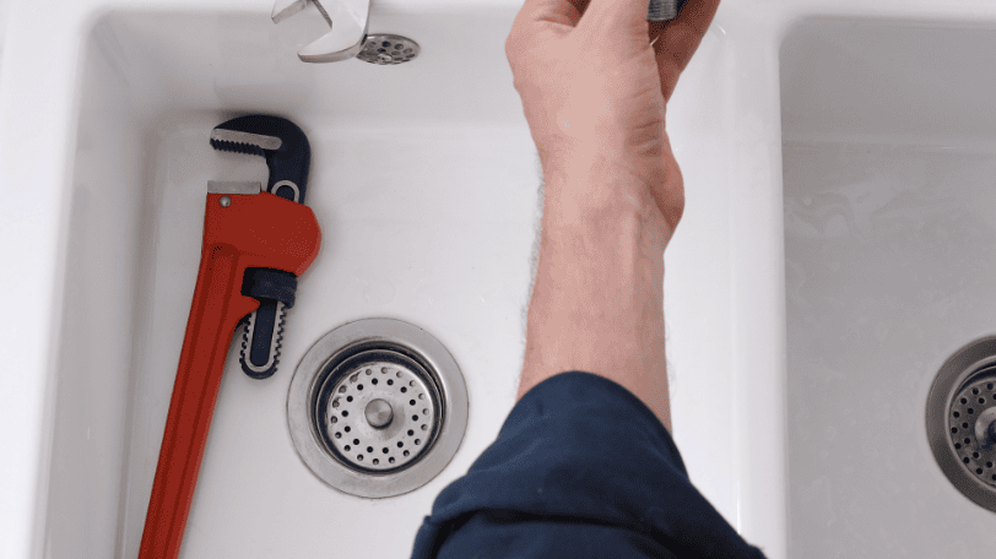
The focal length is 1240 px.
Tell me the distance from the viewpoint to the red pipe wrench at x=223, y=300. A rough figure will do. -> Somewhere near 743 millimetres.
Estimate the distance that separates the spot at pixel x=130, y=466 and the stainless steel drain basket at x=377, y=408. A rough figure will do. -> It's about 151 millimetres.
What is the depth value of the stainless steel drain basket at x=377, y=408? A rough figure will do. -> Maybe 745 millimetres.
nearer the camera? the spot at pixel x=130, y=466 or the spot at pixel x=566, y=61 -> The spot at pixel x=566, y=61 is closer to the camera.
Give the depth of the spot at pixel x=151, y=135 relative to the camera. A rough figure will do. -> 794 millimetres or so.
The spot at pixel x=979, y=305 — depth? A rough figure will do. -> 793 millimetres, roughly.
